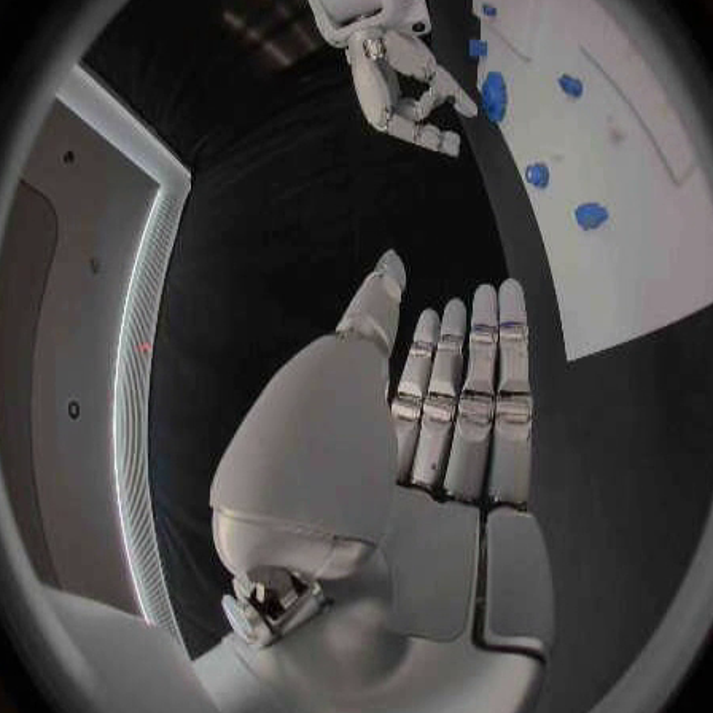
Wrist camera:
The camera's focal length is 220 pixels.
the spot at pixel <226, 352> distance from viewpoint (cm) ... 72.7
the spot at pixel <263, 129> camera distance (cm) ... 105.1
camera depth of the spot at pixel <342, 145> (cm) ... 82.1
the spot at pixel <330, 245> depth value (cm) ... 72.3
